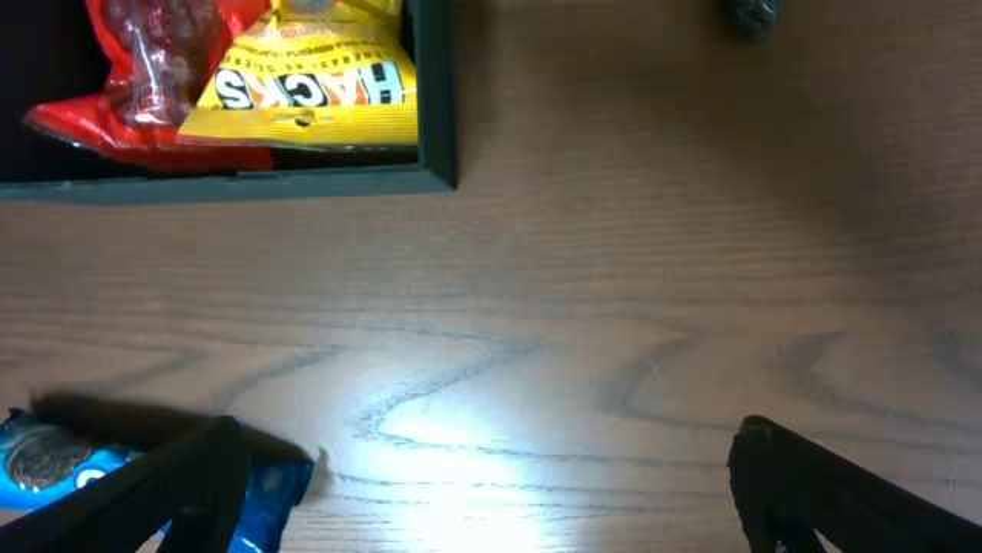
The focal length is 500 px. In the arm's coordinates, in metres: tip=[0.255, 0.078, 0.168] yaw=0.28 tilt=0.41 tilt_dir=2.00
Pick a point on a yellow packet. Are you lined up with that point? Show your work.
Yellow packet: at (312, 86)
Going straight down, the gripper lands at: (509, 330)
Error right in the picture ≈ -0.086 m
Error up in the picture ≈ 0.115 m
Picture right, in the arm's axes = (cos(yaw), sin(yaw)) = (cos(0.28), sin(0.28)) = (0.961, 0.276)
Picture up, in the arm's axes = (-sin(yaw), cos(yaw)) = (-0.276, 0.961)
Move = error right * picture right + error up * picture up = -0.086 * (0.961, 0.276) + 0.115 * (-0.276, 0.961) = (-0.114, 0.087) m
New position = tip + move = (0.255, 0.078) + (-0.114, 0.087) = (0.141, 0.165) m
Length of the move = sqrt((-0.114)^2 + 0.087^2) = 0.143 m
Lined up (within 0.02 m)? 0.143 >= 0.02, so no
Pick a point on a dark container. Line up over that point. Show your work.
Dark container: at (56, 66)
Going straight down, the gripper lands at: (509, 330)
Error right in the picture ≈ -0.223 m
Error up in the picture ≈ 0.133 m
Picture right, in the arm's axes = (cos(yaw), sin(yaw)) = (cos(0.28), sin(0.28)) = (0.961, 0.276)
Picture up, in the arm's axes = (-sin(yaw), cos(yaw)) = (-0.276, 0.961)
Move = error right * picture right + error up * picture up = -0.223 * (0.961, 0.276) + 0.133 * (-0.276, 0.961) = (-0.251, 0.066) m
New position = tip + move = (0.255, 0.078) + (-0.251, 0.066) = (0.004, 0.144) m
Length of the move = sqrt((-0.251)^2 + 0.066^2) = 0.260 m
Lined up already (within 0.02 m)? 0.260 >= 0.02, so no
